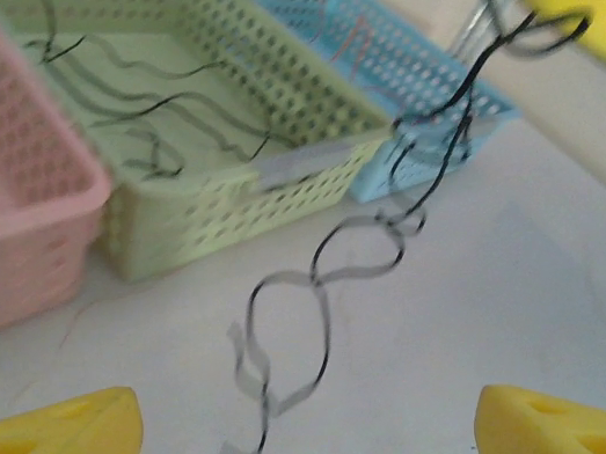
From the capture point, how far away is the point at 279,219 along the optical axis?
0.321 m

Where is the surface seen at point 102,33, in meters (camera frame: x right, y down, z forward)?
(-0.186, -0.180, 0.423)

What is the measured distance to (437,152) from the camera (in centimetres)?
40.0

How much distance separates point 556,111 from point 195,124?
1.960 feet

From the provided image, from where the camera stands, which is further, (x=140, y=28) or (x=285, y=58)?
(x=140, y=28)

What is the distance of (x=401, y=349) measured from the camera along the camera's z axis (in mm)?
297

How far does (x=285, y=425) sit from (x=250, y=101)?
0.957ft

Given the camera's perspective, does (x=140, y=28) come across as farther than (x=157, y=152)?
Yes

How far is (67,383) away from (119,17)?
1.154ft

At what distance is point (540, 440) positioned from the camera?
0.069m

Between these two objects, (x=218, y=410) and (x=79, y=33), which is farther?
(x=79, y=33)

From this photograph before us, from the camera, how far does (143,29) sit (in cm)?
45.0

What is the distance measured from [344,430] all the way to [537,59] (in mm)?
704

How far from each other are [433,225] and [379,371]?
179mm

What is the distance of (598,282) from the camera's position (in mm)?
453

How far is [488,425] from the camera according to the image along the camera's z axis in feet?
0.287

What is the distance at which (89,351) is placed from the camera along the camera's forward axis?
22.2 cm

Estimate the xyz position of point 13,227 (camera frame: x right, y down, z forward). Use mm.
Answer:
(-103, 0, 160)

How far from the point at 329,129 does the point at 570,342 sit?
263mm

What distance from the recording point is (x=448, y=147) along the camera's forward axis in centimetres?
40.3

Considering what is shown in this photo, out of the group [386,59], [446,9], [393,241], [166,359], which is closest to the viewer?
[166,359]

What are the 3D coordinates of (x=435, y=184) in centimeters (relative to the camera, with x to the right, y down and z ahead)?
(13.0, -4.1, 45.0)

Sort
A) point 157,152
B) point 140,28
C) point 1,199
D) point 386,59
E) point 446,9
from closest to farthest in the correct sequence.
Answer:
1. point 1,199
2. point 157,152
3. point 140,28
4. point 386,59
5. point 446,9
